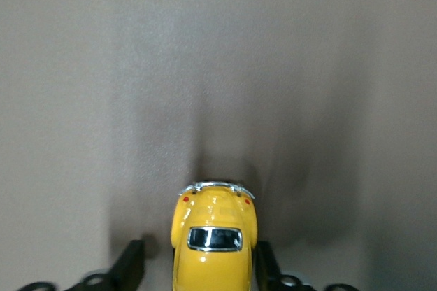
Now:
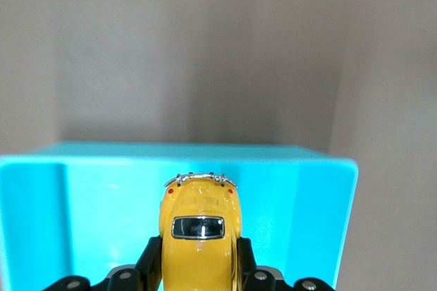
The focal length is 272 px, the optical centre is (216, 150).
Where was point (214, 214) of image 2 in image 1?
moved
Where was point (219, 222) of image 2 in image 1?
moved
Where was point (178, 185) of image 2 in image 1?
moved
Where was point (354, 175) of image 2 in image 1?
out of view
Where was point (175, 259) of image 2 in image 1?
moved
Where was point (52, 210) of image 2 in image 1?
out of view
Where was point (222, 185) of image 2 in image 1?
moved
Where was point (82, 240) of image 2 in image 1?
out of view
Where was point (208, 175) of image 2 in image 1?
moved
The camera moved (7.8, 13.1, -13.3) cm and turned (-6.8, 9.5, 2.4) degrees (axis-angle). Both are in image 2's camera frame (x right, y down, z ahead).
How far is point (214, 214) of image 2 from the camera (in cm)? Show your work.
Match in image 1: it moved, so can't triangulate
Depth ≈ 13.9 cm
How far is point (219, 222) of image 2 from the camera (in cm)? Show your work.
Match in image 1: it moved, so can't triangulate
Depth ≈ 13.8 cm
